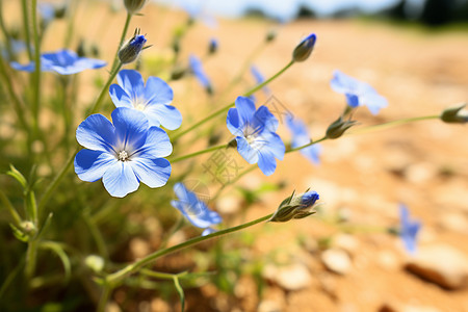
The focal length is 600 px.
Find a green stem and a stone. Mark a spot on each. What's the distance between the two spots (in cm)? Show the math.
Green stem: pixel (174, 249), depth ~ 15.1 cm
Stone: pixel (289, 276), depth ~ 25.1 cm
Gap in the image plane ~ 4.7 cm
Depth gap = 25.1 - 15.1 = 10.0 cm
Straight-line distance = sqrt(gap in the image plane**2 + depth gap**2) = sqrt(4.7**2 + 10.0**2) = 11.0 cm
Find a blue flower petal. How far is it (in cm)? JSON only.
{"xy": [130, 127], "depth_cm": 15.1}
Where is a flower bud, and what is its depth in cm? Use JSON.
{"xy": [295, 207], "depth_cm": 15.3}
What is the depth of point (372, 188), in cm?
34.9
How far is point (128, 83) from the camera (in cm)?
16.1
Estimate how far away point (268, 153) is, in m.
0.162
